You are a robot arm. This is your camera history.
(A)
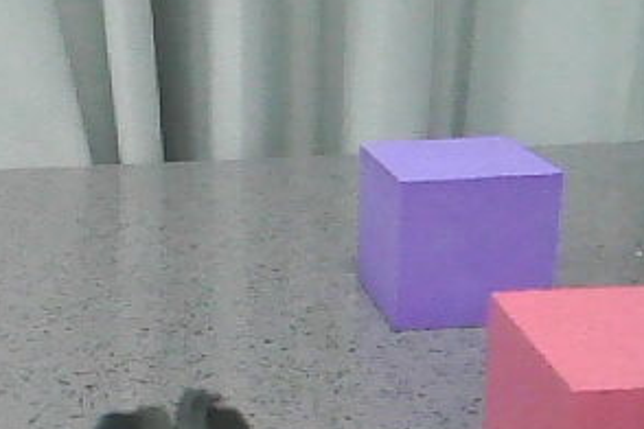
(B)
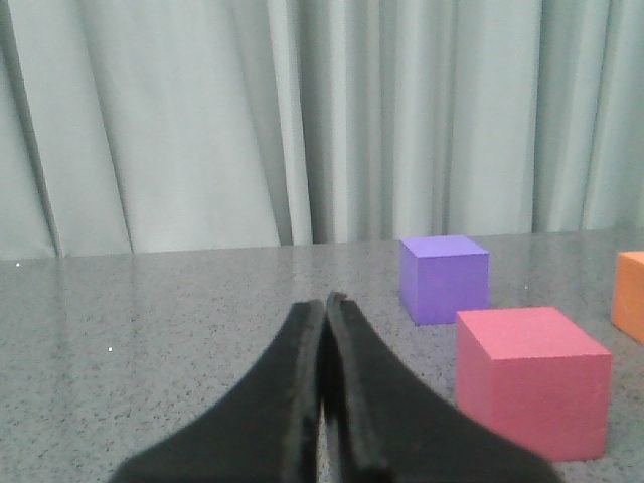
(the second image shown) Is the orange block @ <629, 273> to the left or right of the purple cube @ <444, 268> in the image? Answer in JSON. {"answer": "right"}
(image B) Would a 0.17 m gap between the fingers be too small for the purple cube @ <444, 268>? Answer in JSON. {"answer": false}
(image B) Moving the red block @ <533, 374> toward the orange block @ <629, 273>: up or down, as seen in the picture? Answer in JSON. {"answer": "up"}
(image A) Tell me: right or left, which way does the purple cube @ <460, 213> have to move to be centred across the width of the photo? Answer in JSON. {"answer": "left"}
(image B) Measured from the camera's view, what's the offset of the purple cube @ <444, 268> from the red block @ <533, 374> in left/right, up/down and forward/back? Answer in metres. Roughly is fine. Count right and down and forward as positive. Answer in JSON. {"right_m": 0.00, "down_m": -0.03, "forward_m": 0.16}
